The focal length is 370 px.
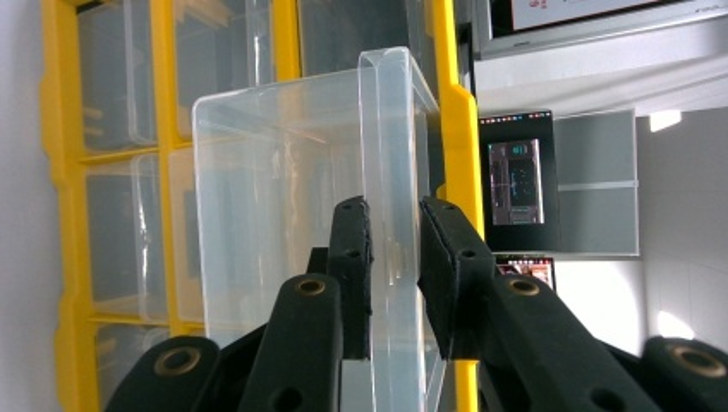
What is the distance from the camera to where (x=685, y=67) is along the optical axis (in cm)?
119.9

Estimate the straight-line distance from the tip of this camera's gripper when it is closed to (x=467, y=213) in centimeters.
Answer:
8.8

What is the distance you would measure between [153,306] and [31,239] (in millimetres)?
112

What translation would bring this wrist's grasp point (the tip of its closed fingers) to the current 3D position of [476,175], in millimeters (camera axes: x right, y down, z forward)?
(49, -22, 76)

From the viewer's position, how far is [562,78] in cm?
124.6

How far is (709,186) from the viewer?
230.3 centimetres

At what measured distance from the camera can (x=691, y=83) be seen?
4.427 feet

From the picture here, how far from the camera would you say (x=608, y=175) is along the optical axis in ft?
5.49

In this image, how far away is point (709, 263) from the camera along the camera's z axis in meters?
2.39

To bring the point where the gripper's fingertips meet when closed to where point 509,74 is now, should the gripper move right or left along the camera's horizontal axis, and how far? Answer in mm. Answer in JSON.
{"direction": "right", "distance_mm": 500}

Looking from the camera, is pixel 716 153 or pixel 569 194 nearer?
pixel 569 194

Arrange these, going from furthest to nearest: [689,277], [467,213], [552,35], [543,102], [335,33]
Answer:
[689,277] > [543,102] > [552,35] > [335,33] > [467,213]

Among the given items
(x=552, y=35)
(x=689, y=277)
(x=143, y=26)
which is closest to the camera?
(x=143, y=26)

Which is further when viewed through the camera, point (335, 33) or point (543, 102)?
point (543, 102)

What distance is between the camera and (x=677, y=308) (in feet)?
8.71

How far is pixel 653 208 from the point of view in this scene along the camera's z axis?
2690 millimetres

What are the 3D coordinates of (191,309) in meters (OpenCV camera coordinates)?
(-0.113, 0.069, 0.244)

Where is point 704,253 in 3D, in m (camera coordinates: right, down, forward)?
(2.223, 0.309, 2.409)

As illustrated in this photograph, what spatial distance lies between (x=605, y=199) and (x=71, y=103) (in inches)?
76.07

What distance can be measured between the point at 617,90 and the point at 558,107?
222 mm

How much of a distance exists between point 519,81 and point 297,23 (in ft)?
4.11

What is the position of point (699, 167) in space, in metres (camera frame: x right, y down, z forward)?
(2.128, -0.243, 2.341)

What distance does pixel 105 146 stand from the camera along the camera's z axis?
27.8 centimetres

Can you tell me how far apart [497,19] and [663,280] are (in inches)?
100.83

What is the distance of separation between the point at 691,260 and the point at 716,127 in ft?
2.90

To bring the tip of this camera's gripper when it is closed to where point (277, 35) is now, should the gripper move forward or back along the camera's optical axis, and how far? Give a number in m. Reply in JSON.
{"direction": "forward", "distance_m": 0.111}

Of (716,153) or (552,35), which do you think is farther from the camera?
(716,153)
